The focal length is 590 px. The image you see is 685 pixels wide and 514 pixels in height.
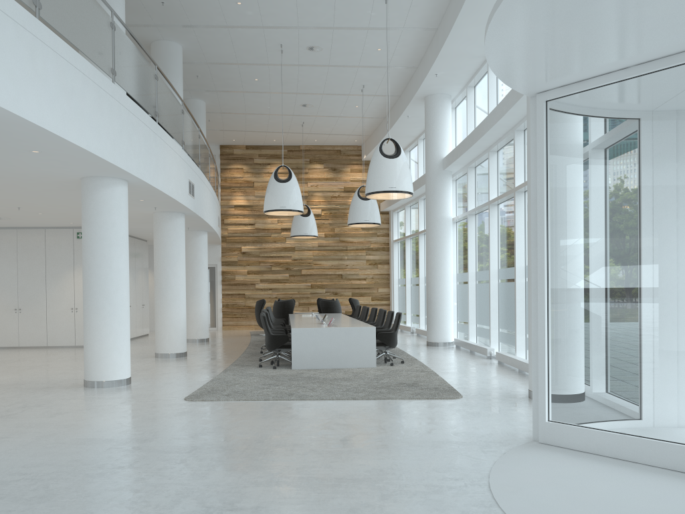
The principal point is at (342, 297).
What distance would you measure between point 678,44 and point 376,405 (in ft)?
15.5

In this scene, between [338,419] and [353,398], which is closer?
[338,419]

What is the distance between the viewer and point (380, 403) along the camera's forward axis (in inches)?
286

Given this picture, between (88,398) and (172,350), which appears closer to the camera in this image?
(88,398)

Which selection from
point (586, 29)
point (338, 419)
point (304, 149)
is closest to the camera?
point (586, 29)

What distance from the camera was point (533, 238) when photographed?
17.7 feet

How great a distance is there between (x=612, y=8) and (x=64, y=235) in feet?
47.4

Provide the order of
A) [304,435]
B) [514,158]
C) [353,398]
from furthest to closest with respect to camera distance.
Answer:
[514,158] > [353,398] > [304,435]

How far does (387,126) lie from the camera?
17.9 metres

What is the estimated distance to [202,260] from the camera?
53.9 feet

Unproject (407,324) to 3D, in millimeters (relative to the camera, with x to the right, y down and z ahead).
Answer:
(2185, 884, 20081)

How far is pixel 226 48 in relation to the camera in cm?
1295

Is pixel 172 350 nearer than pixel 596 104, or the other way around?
pixel 596 104

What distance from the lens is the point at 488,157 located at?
12199 mm

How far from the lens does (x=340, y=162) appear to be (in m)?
21.7

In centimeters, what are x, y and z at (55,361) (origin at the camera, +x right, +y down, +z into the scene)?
(-594, 130, 1227)

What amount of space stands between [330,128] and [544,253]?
15.2m

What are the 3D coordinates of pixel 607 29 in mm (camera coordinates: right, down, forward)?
(1781, -1805, 3993)

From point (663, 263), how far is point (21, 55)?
238 inches

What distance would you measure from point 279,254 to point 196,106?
672 centimetres

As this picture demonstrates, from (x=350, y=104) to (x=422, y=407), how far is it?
1202cm

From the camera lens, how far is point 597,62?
15.0 ft

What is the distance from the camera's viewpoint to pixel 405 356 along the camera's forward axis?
40.4 feet
